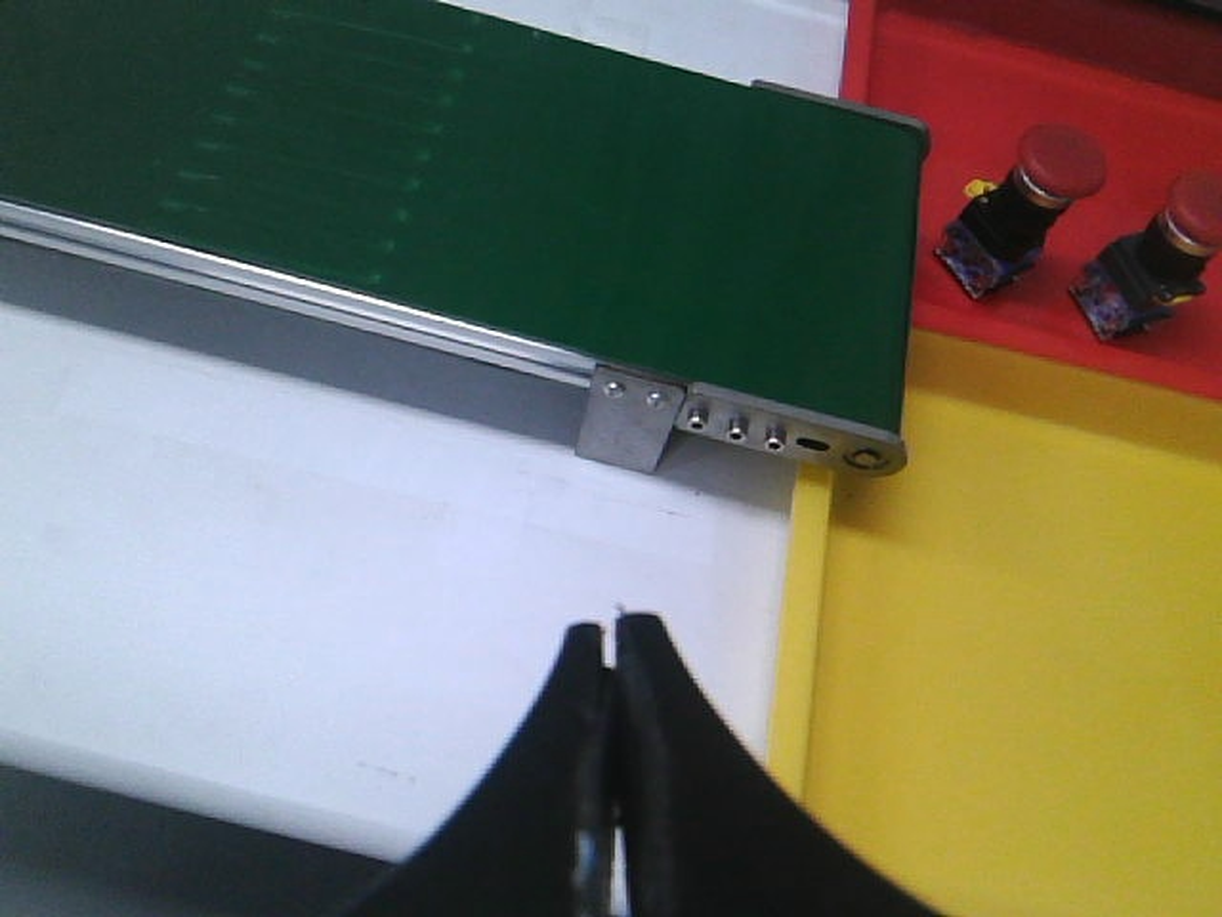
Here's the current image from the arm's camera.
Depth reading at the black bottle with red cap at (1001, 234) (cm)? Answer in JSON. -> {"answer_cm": 41.9}
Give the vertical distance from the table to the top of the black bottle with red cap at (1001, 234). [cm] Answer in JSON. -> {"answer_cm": 7.8}
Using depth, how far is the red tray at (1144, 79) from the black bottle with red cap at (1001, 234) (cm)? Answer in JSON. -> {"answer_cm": 20.9}
